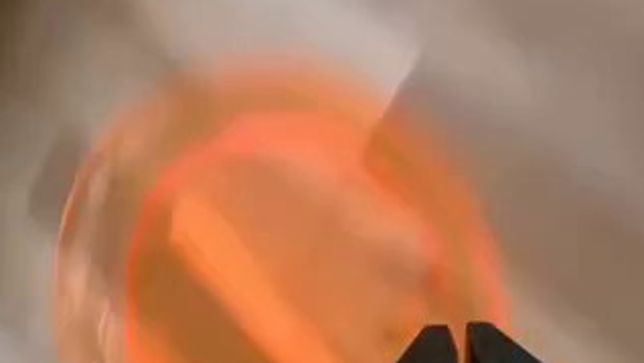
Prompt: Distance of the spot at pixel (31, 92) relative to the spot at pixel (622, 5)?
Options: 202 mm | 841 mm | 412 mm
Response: 202 mm

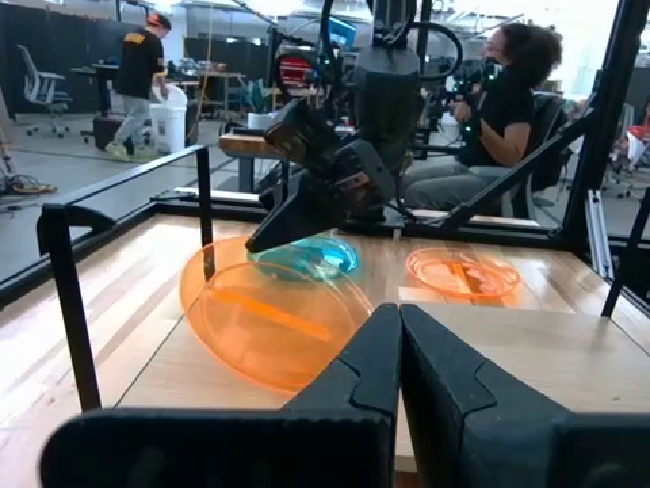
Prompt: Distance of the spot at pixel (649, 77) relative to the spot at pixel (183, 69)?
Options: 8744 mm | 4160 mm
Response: 4160 mm

